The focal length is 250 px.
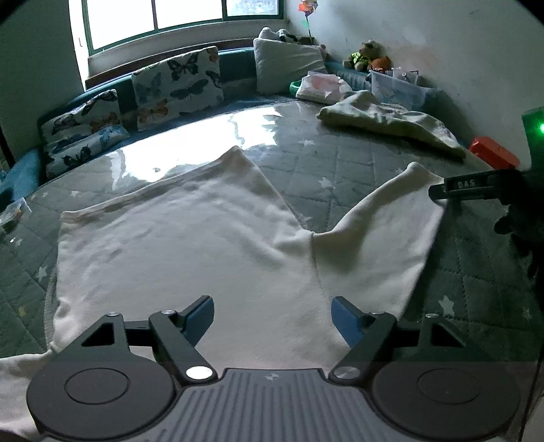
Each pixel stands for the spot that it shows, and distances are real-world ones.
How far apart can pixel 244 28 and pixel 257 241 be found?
2.640 meters

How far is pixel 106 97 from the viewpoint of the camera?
3.777 ft

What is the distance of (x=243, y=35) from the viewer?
6.156ft

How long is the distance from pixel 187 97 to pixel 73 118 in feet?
2.554

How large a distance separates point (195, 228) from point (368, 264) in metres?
0.175

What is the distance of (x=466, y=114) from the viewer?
1065 mm

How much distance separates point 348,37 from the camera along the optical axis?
1.516 metres

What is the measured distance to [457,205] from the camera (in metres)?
0.277

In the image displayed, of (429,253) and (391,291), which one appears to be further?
(429,253)

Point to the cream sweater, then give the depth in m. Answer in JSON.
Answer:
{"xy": [190, 251], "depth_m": 0.236}

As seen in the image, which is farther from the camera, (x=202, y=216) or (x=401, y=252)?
(x=202, y=216)

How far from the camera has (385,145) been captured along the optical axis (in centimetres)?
38.6

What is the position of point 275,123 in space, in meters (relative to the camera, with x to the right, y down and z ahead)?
(0.003, -0.218, 0.445)

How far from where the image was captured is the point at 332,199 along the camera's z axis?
0.285 m

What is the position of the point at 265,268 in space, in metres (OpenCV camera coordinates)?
(-0.008, 0.026, 0.220)

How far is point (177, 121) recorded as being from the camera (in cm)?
134.8

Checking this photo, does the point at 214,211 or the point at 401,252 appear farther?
the point at 214,211

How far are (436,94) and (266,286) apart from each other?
1.625 metres
